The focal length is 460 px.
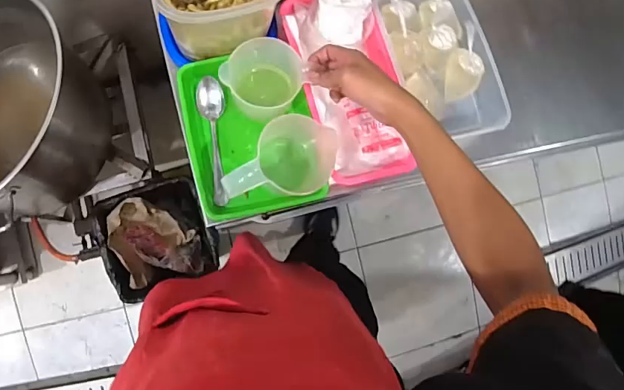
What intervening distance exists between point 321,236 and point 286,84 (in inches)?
31.33

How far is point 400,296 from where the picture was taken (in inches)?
62.63

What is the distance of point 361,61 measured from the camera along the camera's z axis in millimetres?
520

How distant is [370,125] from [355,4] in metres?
0.173

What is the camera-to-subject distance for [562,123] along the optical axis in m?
0.769

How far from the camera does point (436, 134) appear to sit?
1.569 ft

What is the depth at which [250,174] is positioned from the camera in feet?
1.796

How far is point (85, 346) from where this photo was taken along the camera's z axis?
4.519 ft

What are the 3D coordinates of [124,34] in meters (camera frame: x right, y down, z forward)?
(-0.475, -0.440, 1.086)

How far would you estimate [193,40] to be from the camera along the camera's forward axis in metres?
0.562

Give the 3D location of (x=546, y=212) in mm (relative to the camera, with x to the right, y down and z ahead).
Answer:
(964, 44, 1700)

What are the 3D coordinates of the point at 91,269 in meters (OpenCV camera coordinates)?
(-0.743, 0.241, 1.408)

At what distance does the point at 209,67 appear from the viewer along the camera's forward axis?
24.40 inches

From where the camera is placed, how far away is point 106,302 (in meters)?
1.426
